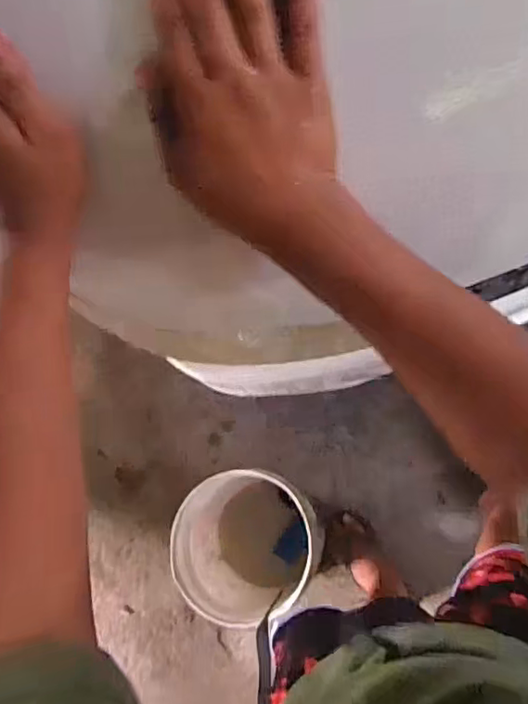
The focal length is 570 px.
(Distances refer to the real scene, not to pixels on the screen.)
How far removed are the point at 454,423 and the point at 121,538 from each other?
1.349 m

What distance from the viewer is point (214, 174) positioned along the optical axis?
30.8cm

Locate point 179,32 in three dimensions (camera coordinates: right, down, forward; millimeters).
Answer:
(-42, -160, 288)

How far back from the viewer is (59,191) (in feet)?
1.076

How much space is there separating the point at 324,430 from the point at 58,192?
1.167 m

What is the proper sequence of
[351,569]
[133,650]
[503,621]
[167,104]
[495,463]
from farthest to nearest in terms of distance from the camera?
[133,650] → [351,569] → [503,621] → [495,463] → [167,104]

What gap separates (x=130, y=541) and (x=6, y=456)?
1.303 metres

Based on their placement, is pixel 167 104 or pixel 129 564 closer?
pixel 167 104

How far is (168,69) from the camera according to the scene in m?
0.298

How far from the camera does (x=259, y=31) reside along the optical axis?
289 millimetres

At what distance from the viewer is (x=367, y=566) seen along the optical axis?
1.276 metres

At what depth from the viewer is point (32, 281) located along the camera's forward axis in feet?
1.084

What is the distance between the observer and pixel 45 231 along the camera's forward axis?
33.0 centimetres

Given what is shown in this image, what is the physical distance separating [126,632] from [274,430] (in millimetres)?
637

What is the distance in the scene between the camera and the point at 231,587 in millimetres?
1273

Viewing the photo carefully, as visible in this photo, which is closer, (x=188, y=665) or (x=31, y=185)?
(x=31, y=185)

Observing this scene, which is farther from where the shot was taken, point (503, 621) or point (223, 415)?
point (223, 415)

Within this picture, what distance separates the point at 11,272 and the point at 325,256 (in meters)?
0.177

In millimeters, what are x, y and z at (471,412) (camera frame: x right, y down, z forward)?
(124, 36, 335)

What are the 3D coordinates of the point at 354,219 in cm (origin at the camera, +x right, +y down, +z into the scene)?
(5.1, -7.4, 31.7)

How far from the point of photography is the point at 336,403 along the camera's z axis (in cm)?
141.2

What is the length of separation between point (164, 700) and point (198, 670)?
105 mm

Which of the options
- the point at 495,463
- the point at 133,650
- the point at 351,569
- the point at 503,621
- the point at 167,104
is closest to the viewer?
the point at 167,104
